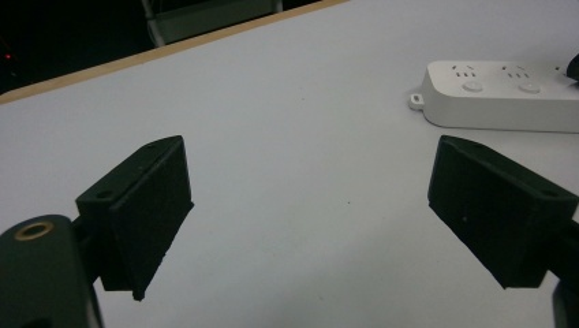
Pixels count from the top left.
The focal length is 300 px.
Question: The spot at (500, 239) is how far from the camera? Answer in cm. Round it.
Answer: approx. 8cm

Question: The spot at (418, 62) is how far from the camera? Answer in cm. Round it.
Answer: approx. 37cm

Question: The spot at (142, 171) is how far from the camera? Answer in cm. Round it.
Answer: approx. 7cm

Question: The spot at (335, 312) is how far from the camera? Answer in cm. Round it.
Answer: approx. 16cm

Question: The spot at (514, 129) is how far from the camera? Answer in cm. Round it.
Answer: approx. 25cm

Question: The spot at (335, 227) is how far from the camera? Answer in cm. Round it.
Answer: approx. 20cm

